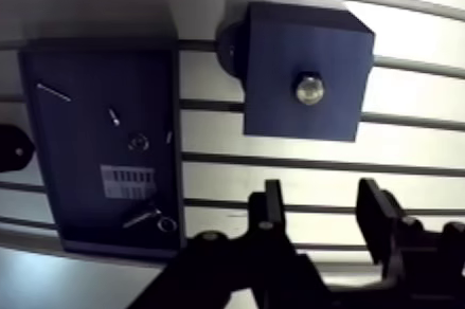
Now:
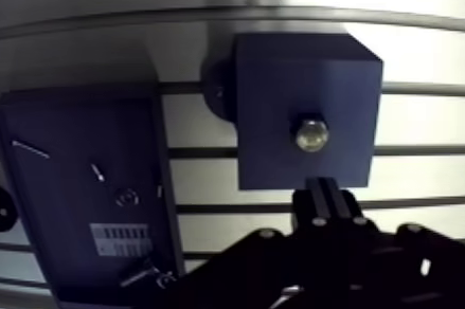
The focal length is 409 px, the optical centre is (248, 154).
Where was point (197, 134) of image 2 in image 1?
[207, 88]
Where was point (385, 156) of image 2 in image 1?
[371, 122]
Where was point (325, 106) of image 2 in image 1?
[323, 67]
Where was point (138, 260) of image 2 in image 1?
[142, 203]
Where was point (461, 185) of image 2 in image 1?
[442, 158]
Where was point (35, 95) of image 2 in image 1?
[63, 43]
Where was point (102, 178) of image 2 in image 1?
[117, 122]
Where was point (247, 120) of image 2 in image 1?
[255, 72]
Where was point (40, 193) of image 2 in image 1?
[57, 134]
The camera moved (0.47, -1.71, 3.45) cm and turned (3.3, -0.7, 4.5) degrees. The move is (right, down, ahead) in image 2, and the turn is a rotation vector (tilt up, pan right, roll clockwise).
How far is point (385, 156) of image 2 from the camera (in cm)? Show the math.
In image 1: (371, 122)
Lens distortion: too large to triangulate
Depth by eye ~ 30.0 cm
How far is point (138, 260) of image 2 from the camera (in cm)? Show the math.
In image 1: (142, 203)
Lens distortion: too large to triangulate
Depth by eye ~ 33.3 cm
